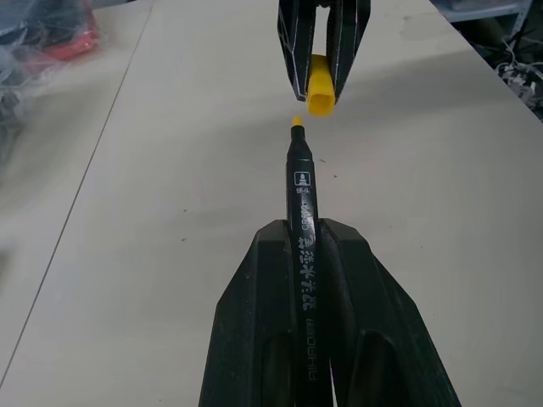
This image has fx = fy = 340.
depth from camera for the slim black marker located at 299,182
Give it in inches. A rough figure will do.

About 4 in

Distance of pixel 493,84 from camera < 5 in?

No

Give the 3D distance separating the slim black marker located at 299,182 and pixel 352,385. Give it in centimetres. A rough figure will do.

About 6 cm

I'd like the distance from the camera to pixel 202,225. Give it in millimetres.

About 246 mm

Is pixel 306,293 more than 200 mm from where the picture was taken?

No

